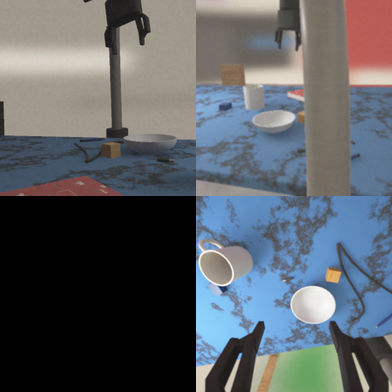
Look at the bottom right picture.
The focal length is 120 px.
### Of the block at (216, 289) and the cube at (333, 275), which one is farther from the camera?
the block

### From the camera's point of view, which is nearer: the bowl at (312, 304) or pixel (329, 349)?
the bowl at (312, 304)

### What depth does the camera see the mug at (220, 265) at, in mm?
350 millimeters

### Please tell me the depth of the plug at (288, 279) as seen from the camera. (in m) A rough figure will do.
0.37 meters

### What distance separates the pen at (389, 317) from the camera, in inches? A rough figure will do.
15 inches

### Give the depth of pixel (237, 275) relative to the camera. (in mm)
306 millimeters

